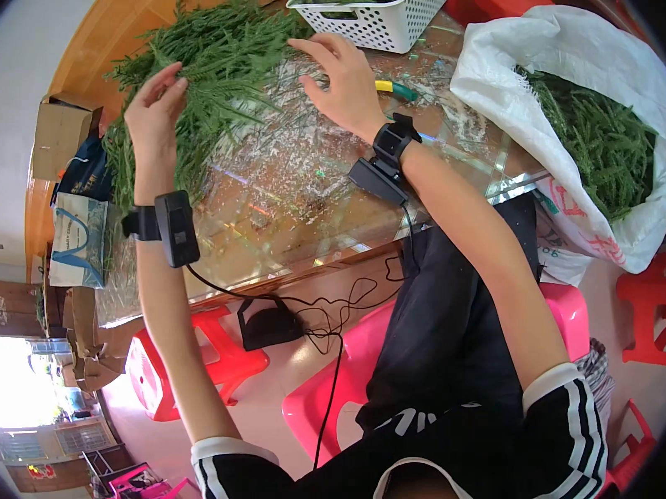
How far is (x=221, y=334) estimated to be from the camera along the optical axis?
2.944 ft

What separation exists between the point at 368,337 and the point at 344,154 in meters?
0.365

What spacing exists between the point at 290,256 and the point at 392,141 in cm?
20.3

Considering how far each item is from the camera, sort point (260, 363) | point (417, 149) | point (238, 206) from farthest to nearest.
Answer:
point (260, 363) > point (238, 206) > point (417, 149)

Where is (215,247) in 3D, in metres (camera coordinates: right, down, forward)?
(-0.201, -0.004, 0.404)

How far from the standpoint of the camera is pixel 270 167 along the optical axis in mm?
373

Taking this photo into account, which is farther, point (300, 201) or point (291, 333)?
point (291, 333)

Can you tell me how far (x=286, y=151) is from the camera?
36.4cm

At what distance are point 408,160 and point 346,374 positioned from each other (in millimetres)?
437

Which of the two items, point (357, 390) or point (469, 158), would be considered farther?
point (357, 390)

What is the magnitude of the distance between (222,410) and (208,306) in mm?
896

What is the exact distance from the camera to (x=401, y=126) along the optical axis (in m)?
0.229

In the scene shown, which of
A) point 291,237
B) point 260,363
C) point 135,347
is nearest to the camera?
point 291,237

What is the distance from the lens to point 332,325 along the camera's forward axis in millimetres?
839

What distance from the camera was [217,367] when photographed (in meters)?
0.781

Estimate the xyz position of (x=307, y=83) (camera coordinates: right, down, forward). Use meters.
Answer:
(-0.025, -0.183, 0.238)

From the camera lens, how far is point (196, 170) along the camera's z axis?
1.444 feet

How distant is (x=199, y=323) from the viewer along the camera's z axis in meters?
0.892

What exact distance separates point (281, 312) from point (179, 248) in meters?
0.772

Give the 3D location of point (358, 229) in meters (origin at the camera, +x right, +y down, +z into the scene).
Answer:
(0.031, -0.024, 0.316)

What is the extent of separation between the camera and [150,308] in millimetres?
220

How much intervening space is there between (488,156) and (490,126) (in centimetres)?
5.1
